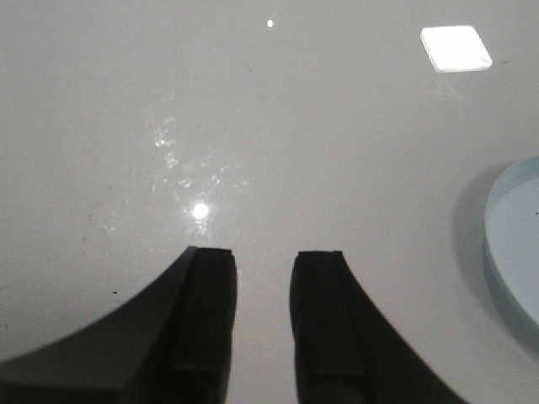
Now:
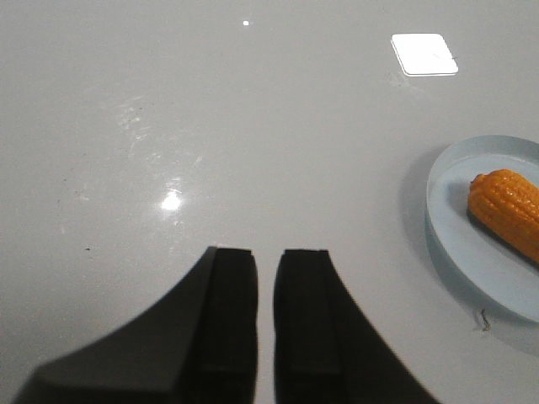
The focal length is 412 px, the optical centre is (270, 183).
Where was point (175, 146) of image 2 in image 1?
[204, 174]
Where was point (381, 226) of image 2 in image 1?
[433, 261]
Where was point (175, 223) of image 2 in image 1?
hidden
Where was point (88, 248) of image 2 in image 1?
[115, 291]
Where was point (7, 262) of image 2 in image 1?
[31, 308]
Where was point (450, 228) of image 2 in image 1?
[513, 262]
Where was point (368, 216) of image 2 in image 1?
[418, 249]
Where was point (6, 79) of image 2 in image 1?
[30, 108]
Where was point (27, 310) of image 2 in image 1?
hidden
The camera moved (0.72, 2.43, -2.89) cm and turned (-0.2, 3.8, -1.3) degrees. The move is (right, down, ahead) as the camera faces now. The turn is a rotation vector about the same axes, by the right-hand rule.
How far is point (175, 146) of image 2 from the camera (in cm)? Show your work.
Match in image 1: (204, 174)
Lens distortion: small
Without the rotation = (204, 174) rotated by (0.2, -3.8, 1.3) degrees = (176, 171)
Parallax in y = 171 - 146 = 25 px
Pixels from centre = 171 - 183 = -12 px
Depth = (focal length * move down - pixels from centre * move ahead) / parallax = (412 * 2.43 - (-12) * (-2.89)) / 25 = (1001.16 - 34.68) / 25 = 966.48 / 25 = 38.7 cm
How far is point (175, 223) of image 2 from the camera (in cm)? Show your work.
Match in image 1: hidden, so can't triangulate
Depth: about 34.4 cm
